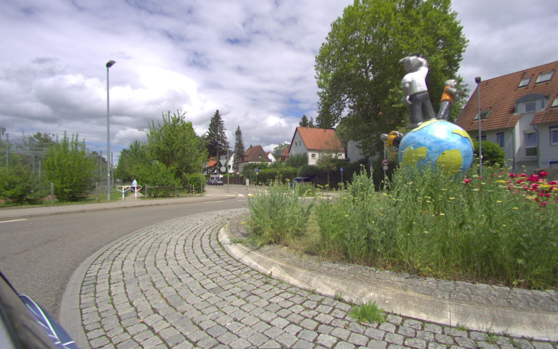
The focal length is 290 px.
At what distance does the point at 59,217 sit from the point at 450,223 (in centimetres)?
1390

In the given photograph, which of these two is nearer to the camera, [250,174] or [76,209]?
[76,209]

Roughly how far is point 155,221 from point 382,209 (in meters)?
8.65

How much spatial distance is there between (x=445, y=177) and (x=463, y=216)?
1.58 meters

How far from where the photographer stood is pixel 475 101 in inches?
1207

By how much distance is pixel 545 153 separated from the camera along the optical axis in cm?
2318

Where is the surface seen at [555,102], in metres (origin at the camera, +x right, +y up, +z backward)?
(22.71, 5.55, -23.43)

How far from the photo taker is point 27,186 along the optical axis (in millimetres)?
14540

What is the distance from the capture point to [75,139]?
53.0 feet

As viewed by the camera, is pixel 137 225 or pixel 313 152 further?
pixel 313 152

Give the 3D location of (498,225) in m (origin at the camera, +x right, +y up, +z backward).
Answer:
(2.94, -0.67, -3.80)

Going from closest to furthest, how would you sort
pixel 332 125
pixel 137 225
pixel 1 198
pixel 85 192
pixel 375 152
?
pixel 137 225
pixel 1 198
pixel 85 192
pixel 375 152
pixel 332 125

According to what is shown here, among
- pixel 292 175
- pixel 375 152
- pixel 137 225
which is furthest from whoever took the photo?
pixel 292 175

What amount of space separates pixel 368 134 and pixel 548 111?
15265 mm

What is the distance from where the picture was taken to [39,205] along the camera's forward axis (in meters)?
14.9

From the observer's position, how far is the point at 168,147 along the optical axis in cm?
2344

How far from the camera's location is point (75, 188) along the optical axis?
17019 millimetres

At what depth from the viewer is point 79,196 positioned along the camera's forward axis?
16.9 m

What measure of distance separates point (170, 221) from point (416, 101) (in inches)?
340

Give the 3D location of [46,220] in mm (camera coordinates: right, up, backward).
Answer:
(-8803, -1743, -11199)

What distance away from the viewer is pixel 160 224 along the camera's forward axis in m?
9.74

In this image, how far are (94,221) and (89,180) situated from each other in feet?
32.8

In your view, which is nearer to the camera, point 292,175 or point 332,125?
point 332,125
